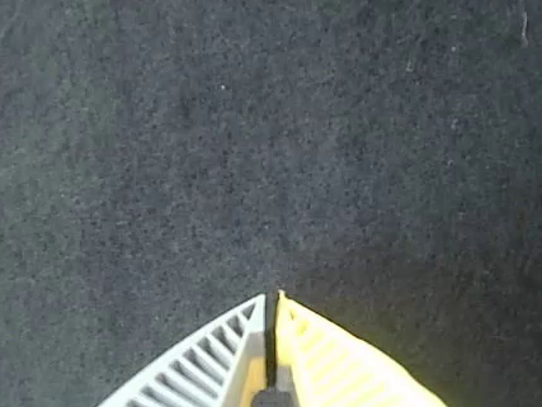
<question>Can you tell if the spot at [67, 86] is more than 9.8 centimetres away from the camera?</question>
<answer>yes</answer>
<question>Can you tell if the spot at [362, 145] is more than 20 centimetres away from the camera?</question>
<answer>no</answer>
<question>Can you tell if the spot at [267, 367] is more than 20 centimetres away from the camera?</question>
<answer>no</answer>
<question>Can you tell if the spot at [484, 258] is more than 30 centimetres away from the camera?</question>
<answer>no</answer>
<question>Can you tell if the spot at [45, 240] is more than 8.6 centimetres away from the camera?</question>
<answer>yes</answer>
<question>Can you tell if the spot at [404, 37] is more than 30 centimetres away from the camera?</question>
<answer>no</answer>
